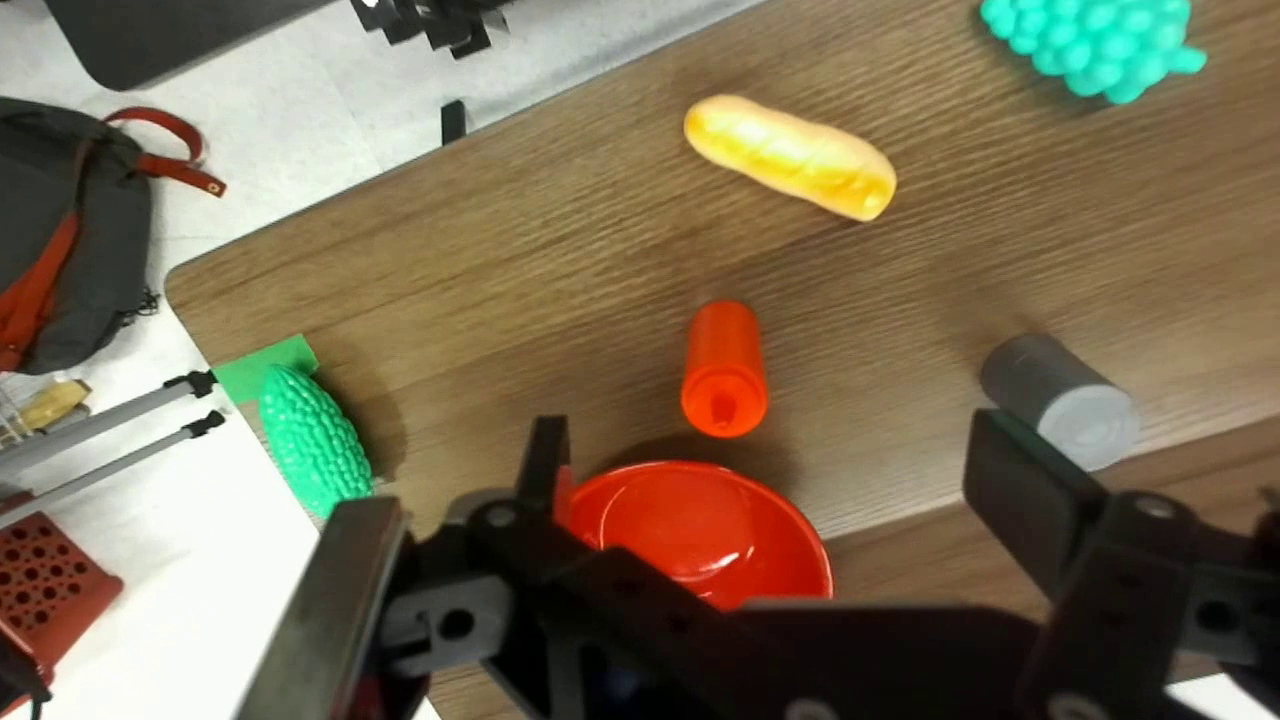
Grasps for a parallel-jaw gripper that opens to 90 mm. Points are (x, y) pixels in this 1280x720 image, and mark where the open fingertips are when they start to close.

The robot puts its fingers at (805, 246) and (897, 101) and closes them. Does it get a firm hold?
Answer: Yes

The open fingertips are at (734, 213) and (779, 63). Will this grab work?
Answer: Yes

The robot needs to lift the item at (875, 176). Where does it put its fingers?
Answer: [[763, 206], [813, 93]]

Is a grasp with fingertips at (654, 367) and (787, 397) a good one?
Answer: Yes

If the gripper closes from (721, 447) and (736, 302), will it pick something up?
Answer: Yes

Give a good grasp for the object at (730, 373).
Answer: [[658, 381], [787, 373]]

